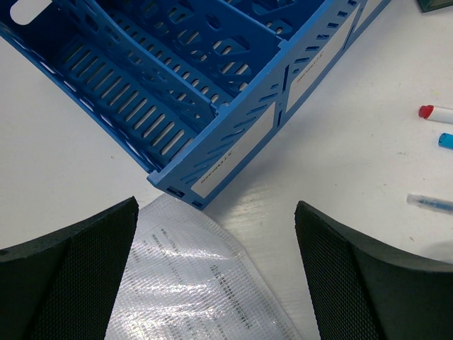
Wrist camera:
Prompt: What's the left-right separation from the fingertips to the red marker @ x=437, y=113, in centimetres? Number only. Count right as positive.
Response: +20.0

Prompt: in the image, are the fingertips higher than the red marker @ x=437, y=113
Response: no

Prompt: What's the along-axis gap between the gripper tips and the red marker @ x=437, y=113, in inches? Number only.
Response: 4.9

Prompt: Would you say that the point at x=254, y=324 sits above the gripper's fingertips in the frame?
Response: no

